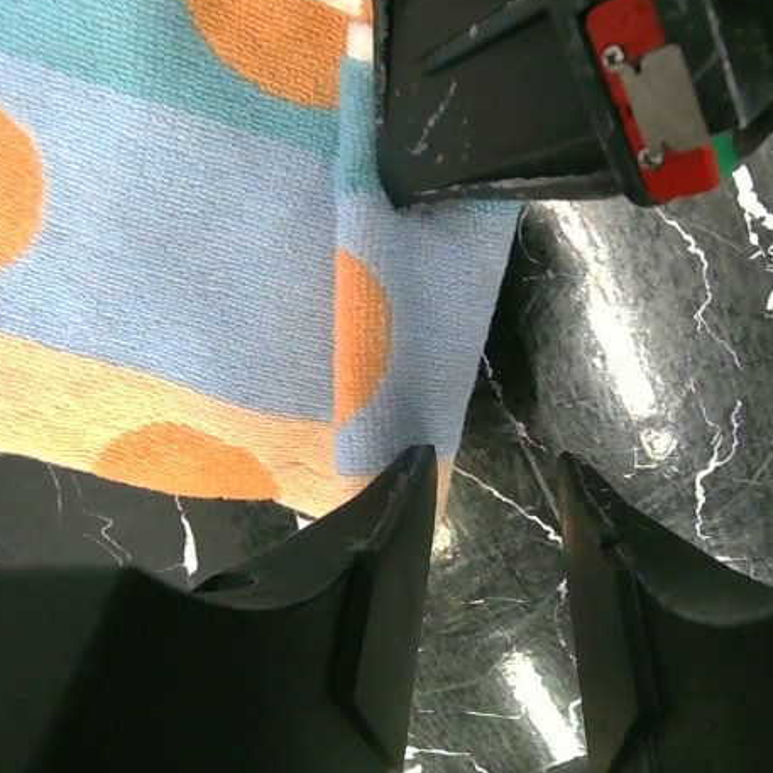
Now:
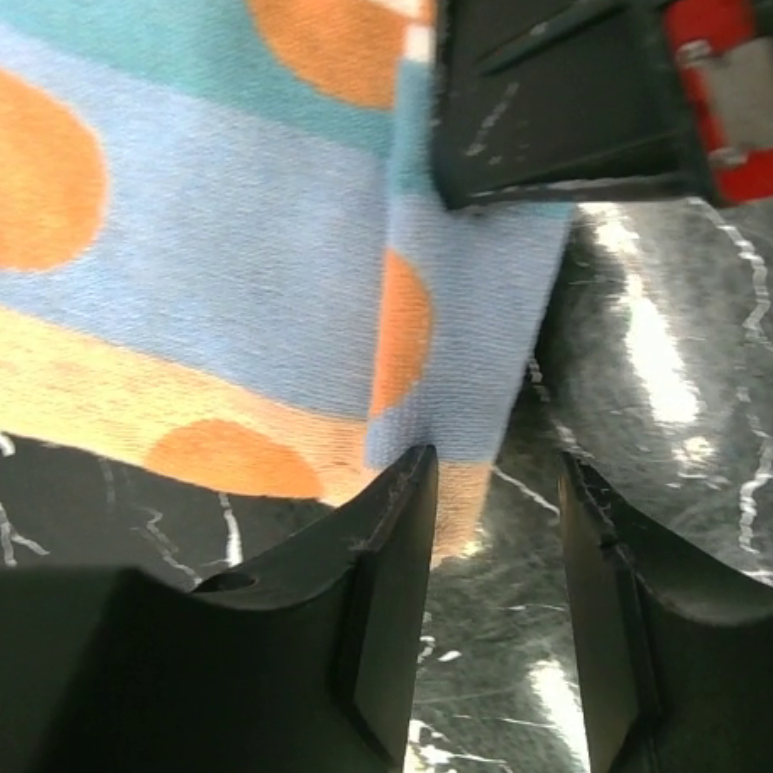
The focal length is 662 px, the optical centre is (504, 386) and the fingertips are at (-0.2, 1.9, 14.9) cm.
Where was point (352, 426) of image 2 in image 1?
[307, 426]
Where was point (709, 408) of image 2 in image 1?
[660, 399]
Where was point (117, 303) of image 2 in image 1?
[59, 307]
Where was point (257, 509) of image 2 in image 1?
[213, 512]
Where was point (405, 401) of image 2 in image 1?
[375, 400]
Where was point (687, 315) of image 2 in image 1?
[637, 309]
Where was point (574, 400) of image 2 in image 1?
[527, 394]
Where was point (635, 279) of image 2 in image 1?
[584, 274]
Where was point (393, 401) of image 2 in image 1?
[361, 400]
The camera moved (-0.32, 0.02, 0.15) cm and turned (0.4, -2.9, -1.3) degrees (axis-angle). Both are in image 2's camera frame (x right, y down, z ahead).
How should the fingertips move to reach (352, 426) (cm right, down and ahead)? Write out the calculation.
Same point in image 1: (307, 426)
Lens distortion: small, but there's too little parallax to triangulate reliably
Depth ≈ 15.6 cm
Right of the camera = (x − centre x) × depth ÷ focal length = (352 − 504) × 15.6 ÷ 662 = -3.6 cm
Down from the camera = (y − centre y) × depth ÷ focal length = (426 − 386) × 15.6 ÷ 662 = 0.9 cm
From the fingertips = (right, down, depth) − fingertips = (-3.6, 0.9, 15.6) − (-0.2, 1.9, 14.9) = (-3.4, -1.0, 0.7) cm
Between the fingers? maybe
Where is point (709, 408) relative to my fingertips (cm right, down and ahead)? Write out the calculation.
Same point in image 1: (660, 399)
Lens distortion: small
With the camera's turn undone = (660, 399) rotated by (-0.4, 2.9, 1.3) degrees = (695, 408)
Shift in x = 695 − 709 = -14 px
Pixels from centre = 695 − 504 = 191 px
Depth = (focal length × move right − pixels from centre × move ahead) ÷ shift = (662 × (-0.32) − 191 × 0.15) ÷ (-14) = (-211.84 − 28.65) ÷ (-14) = -240.49 ÷ (-14) = 17.2 cm
Right of the camera = (x − centre x) × depth ÷ focal length = (709 − 504) × 17.2 ÷ 662 = 5.3 cm
Down from the camera = (y − centre y) × depth ÷ focal length = (408 − 386) × 17.2 ÷ 662 = 0.6 cm
From the fingertips = (right, down, depth) − fingertips = (5.3, 0.6, 17.2) − (-0.2, 1.9, 14.9) = (5.5, -1.3, 2.3) cm
Between the fingers? no
